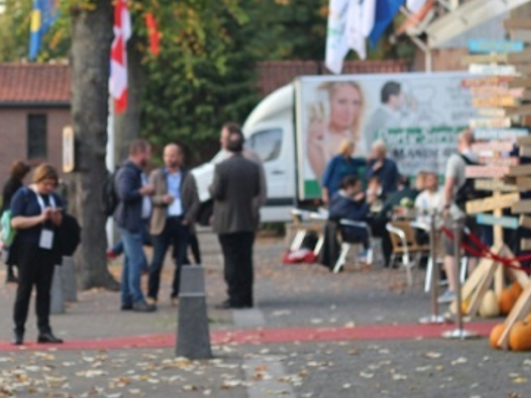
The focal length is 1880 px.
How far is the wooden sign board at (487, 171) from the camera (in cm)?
1592.2
